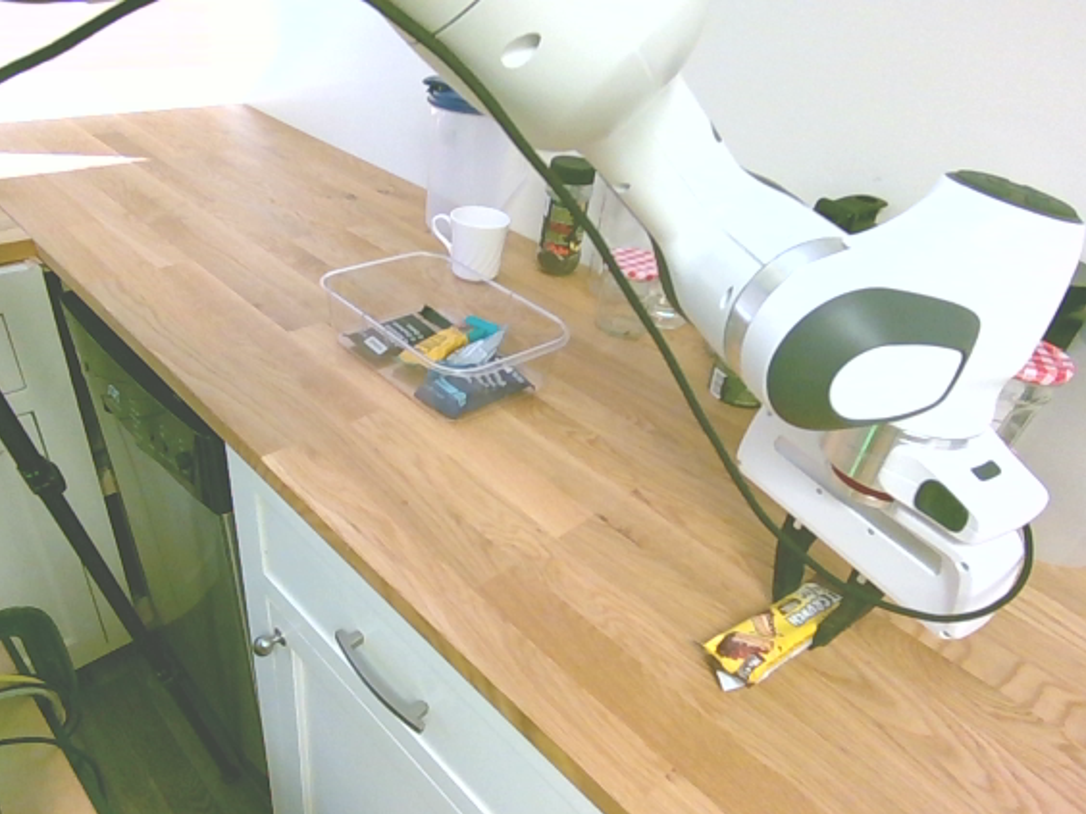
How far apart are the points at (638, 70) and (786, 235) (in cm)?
18.3
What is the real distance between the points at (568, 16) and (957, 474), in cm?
34.4
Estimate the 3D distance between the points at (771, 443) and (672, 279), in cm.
16.7
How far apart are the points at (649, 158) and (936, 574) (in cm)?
30.5
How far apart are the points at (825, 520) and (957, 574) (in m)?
0.095
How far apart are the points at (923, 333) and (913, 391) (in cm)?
3.5
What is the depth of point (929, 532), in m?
0.453
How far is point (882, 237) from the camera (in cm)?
37.1
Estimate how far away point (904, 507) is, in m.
0.456
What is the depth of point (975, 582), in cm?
43.3
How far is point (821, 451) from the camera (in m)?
0.515
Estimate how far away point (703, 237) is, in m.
0.434
